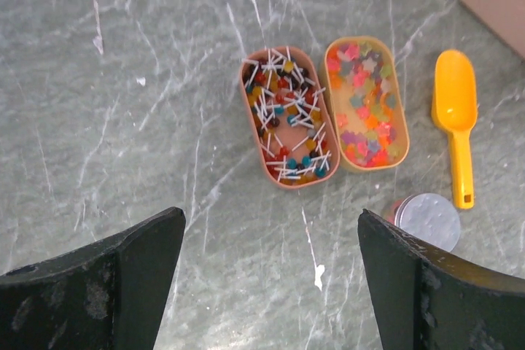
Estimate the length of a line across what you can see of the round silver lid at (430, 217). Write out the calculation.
Physical size ≈ 8.3 cm
Edge pixels: (402, 204), (460, 231)
Apparent size = sqrt((460 - 402)^2 + (231 - 204)^2) = 64 px
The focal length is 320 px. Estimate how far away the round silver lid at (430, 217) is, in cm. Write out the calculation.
Depth = focal length * physical size / apparent size = 320 * 8.3 / 64 = 41.5 cm
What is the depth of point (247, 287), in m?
0.412
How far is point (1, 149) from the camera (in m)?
0.391
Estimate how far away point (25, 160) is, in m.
0.393
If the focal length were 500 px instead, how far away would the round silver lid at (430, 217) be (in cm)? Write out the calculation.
Depth = focal length * physical size / apparent size = 500 * 8.3 / 64 = 64.8 cm
